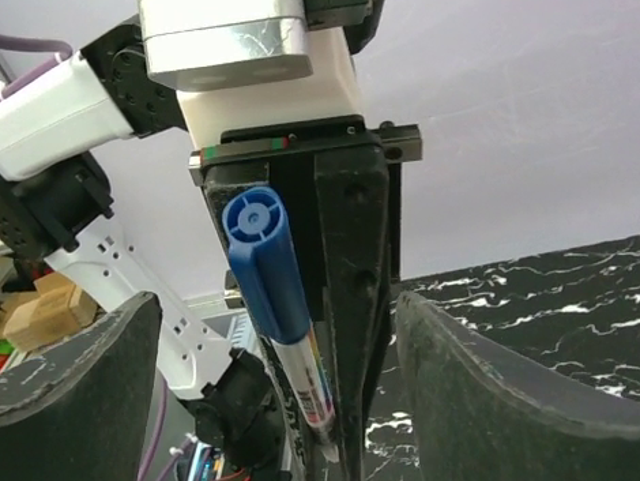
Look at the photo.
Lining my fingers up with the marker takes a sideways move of 0.003m left.
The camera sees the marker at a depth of 0.099m.
